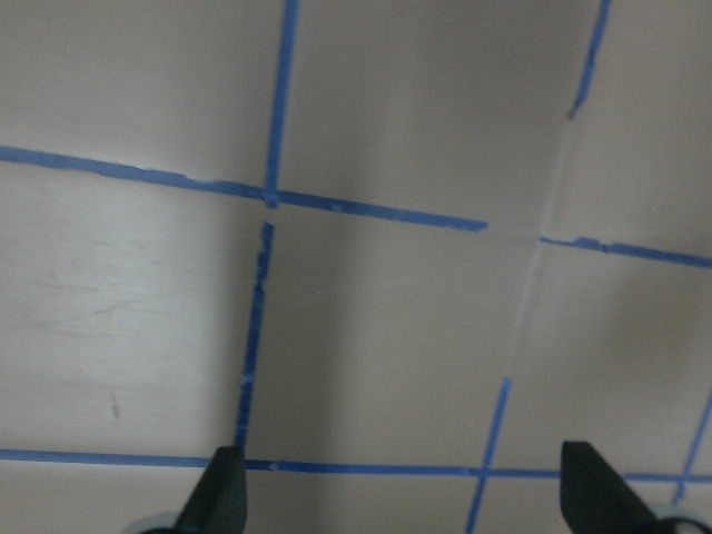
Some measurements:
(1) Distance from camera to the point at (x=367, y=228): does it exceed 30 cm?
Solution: yes
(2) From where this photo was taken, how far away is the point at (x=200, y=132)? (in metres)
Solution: 0.381 m or so.
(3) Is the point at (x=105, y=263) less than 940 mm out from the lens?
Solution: yes
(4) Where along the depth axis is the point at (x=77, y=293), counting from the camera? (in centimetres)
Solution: About 39.4 cm from the camera.
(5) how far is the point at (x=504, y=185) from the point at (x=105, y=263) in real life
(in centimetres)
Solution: Around 32.8 cm.
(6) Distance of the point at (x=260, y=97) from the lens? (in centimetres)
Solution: That's 38.3 cm.
